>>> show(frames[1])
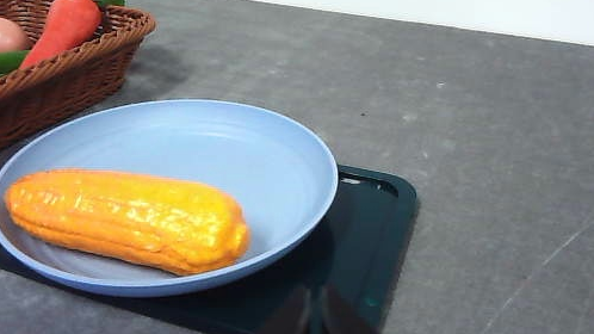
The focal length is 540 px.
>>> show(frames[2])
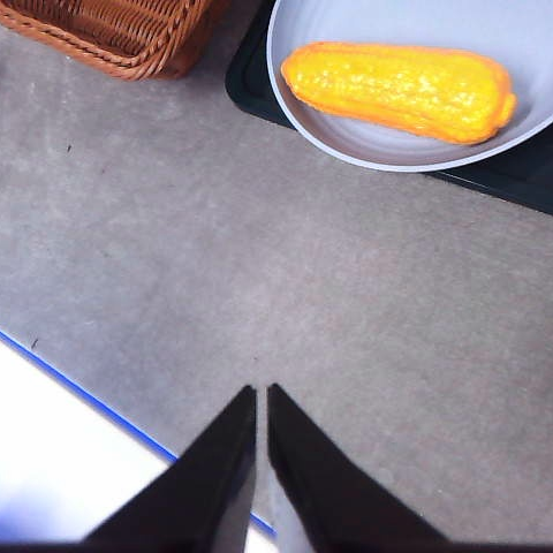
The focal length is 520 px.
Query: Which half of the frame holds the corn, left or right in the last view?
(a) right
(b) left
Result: a
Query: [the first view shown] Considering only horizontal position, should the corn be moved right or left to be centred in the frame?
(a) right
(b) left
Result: a
